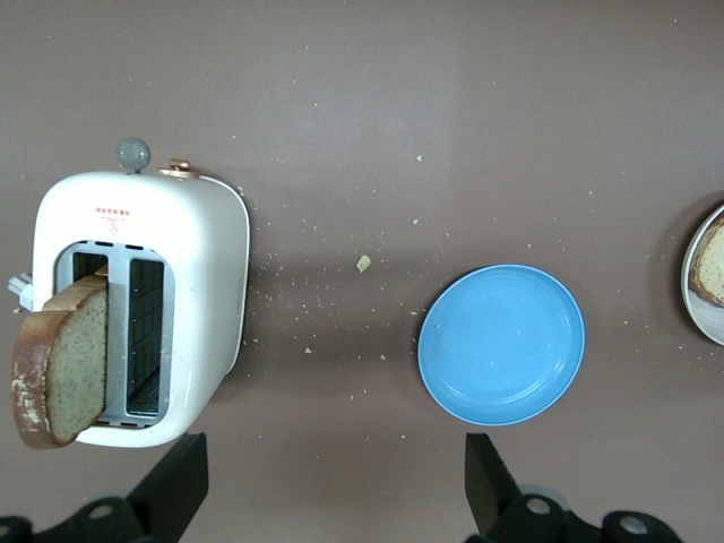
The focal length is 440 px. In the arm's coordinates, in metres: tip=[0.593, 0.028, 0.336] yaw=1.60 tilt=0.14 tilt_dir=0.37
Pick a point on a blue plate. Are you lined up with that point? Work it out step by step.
Blue plate: at (502, 344)
Where the gripper would land: (341, 264)
Gap right in the picture: about 0.192 m
Gap up in the picture: about -0.105 m
Picture right, in the arm's axes = (cos(yaw), sin(yaw)) = (cos(1.60), sin(1.60)) = (-0.029, 1.000)
Picture up, in the arm's axes = (-sin(yaw), cos(yaw)) = (-1.000, -0.029)
Move = gap right * picture right + gap up * picture up = 0.192 * (-0.029, 1.000) + (-0.105) * (-1.000, -0.029) = (0.099, 0.195) m
Goal = tip + move = (0.593, 0.028) + (0.099, 0.195) = (0.692, 0.223) m
Length of the move = sqrt(0.099^2 + 0.195^2) = 0.219 m
Lined up (within 0.02 m)? 0.219 >= 0.02, so no
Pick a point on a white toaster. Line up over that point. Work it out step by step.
White toaster: at (194, 283)
Where the gripper would land: (341, 264)
Gap right in the picture: about -0.111 m
Gap up in the picture: about 0.021 m (as if seen from straight overhead; perspective puts the point's pixel below the landing spot)
Picture right, in the arm's axes = (cos(yaw), sin(yaw)) = (cos(1.60), sin(1.60)) = (-0.029, 1.000)
Picture up, in the arm's axes = (-sin(yaw), cos(yaw)) = (-1.000, -0.029)
Move = gap right * picture right + gap up * picture up = -0.111 * (-0.029, 1.000) + 0.021 * (-1.000, -0.029) = (-0.018, -0.112) m
Goal = tip + move = (0.593, 0.028) + (-0.018, -0.112) = (0.575, -0.084) m
Length of the move = sqrt((-0.018)^2 + (-0.112)^2) = 0.113 m
Lined up before the move (within 0.02 m)? 0.113 >= 0.02, so no
